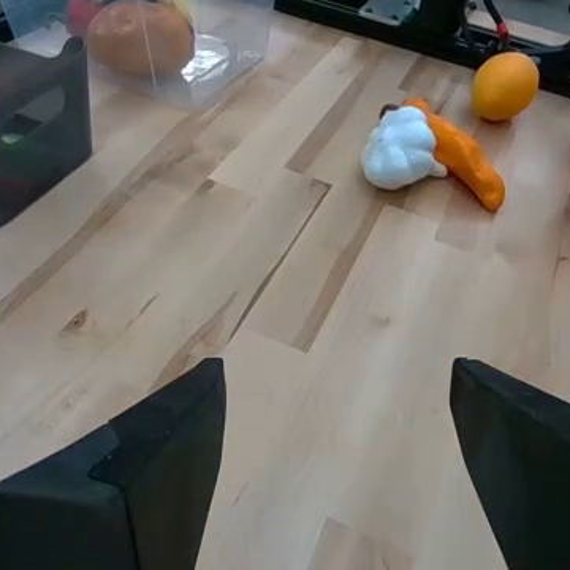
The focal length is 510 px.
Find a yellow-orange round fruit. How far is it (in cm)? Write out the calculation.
Location: (505, 81)
Edge pixels: (505, 53), (505, 119)
Span in pixels = 119 - 53 = 66 px
Actual span ≈ 5.9 cm
Distance from the camera = focal length * actual span / span in pixels = 510 * 5.9 / 66 = 45.6 cm
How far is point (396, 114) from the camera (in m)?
0.386
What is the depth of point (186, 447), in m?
0.079
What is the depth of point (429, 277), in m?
0.348
